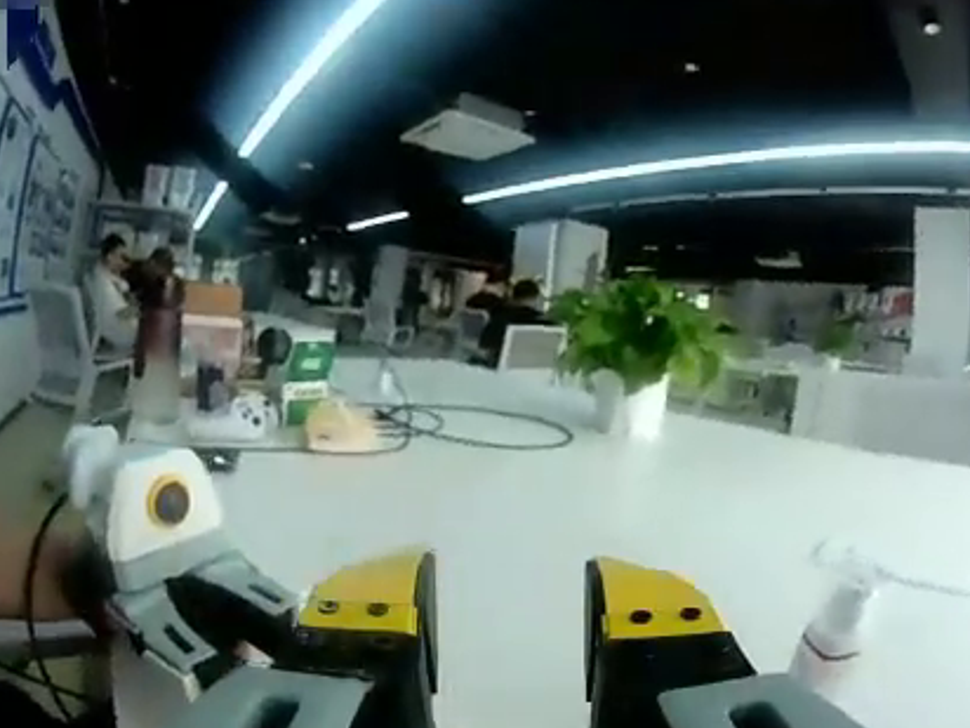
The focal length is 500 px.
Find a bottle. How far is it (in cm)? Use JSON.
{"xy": [827, 649], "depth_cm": 16.4}
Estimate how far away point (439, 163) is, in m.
4.659
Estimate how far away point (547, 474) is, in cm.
68.9
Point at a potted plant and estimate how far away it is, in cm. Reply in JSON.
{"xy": [639, 335], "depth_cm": 87.0}
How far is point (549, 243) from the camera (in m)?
5.536
